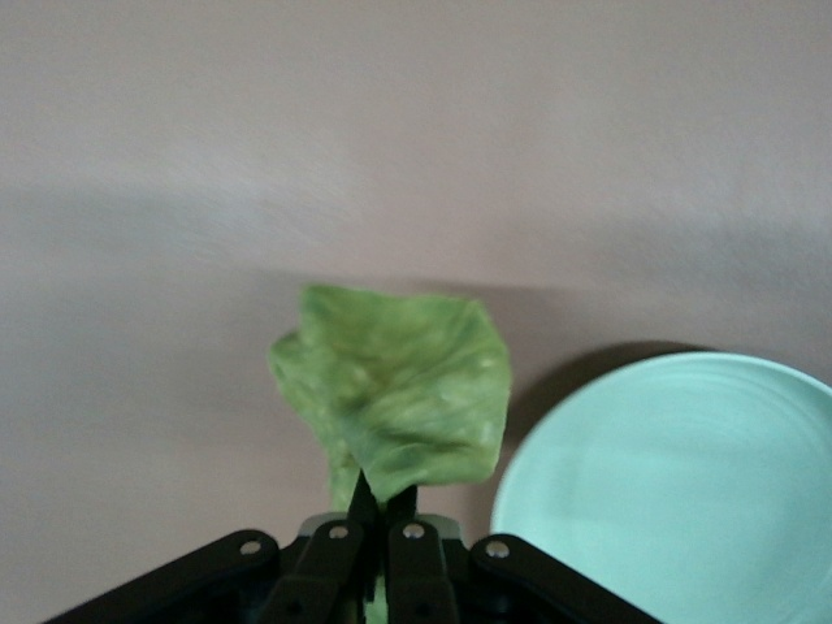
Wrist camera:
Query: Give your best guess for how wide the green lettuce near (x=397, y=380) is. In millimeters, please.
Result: My estimate is 86 mm.
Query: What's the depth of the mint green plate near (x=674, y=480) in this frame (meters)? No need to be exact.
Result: Roughly 0.25 m from the viewpoint.
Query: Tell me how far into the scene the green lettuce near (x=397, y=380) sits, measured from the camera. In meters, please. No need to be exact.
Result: Looks like 0.17 m.
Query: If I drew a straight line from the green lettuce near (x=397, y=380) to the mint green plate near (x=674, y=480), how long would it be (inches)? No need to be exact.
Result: Just about 7 in.
